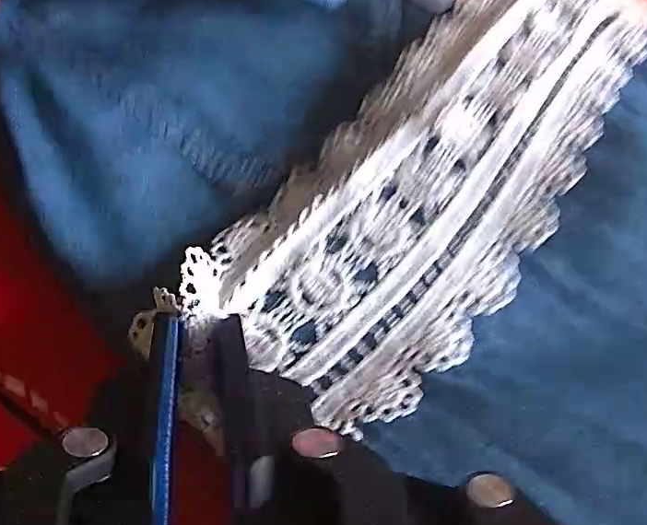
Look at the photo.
<question>Of point <369, 350> and point <27, 472>, which is a longer way from the camera?</question>
<answer>Point <369, 350>.</answer>
<question>Of point <608, 180> and point <292, 475>, which is a longer way from the camera?</question>
<answer>Point <608, 180>.</answer>
<question>For this image, determine the depth of point <115, 115>. Don't use digits.</question>
<answer>Sixteen centimetres.</answer>
<question>From the camera, how far is point <277, 197>? Don't use digits.</question>
<answer>Fifteen centimetres.</answer>
<question>Estimate depth: point <582, 50>. Don't use digits.</question>
<answer>Seventeen centimetres.</answer>
<question>What's the distance between point <277, 197> and point <292, 475>? Don't use digits.</question>
<answer>Nine centimetres.</answer>
